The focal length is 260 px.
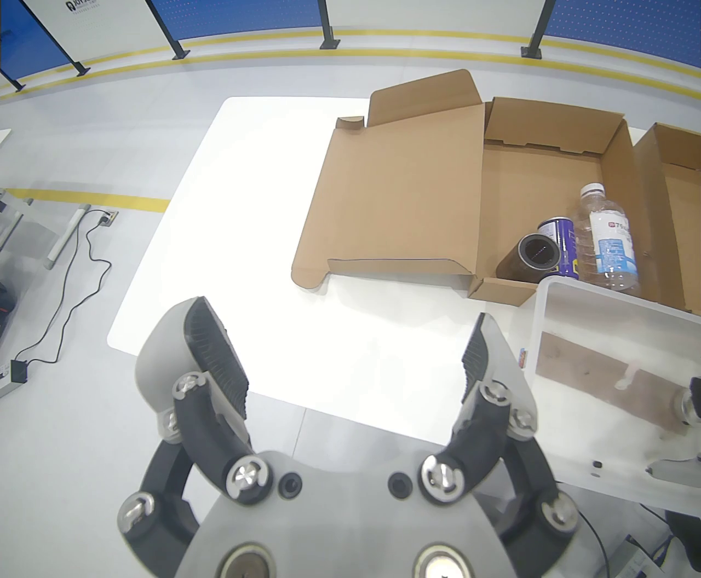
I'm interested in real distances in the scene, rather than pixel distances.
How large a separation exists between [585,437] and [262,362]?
435 millimetres

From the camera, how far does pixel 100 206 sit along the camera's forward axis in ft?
5.489

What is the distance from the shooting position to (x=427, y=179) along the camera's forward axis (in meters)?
0.393

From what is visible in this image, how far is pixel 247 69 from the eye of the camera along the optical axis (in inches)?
78.33

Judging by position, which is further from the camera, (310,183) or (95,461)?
(95,461)

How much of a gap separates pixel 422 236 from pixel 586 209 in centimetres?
24.0

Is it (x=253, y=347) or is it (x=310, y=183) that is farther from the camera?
(x=310, y=183)

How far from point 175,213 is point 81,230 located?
182.5 cm

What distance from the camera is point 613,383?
0.313 meters

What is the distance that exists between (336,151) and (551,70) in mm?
2143

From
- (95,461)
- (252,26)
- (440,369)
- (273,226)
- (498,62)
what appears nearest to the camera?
(440,369)

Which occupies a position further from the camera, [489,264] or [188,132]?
[188,132]

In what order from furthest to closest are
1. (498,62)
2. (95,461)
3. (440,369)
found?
(498,62)
(95,461)
(440,369)

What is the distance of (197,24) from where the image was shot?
2.051 meters

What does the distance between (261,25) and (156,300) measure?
8.980 feet

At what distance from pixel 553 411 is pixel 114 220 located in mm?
2269

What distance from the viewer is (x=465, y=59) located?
1.693 m

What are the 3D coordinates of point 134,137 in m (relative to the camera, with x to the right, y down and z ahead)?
(-1.610, -1.243, 1.880)

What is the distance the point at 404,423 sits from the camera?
0.337 m

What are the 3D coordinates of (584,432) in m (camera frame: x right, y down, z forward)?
(0.295, 0.163, 0.302)

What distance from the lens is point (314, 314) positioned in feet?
1.312

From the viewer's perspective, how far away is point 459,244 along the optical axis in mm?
337

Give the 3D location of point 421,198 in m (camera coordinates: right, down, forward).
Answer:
(0.113, -0.150, 0.384)
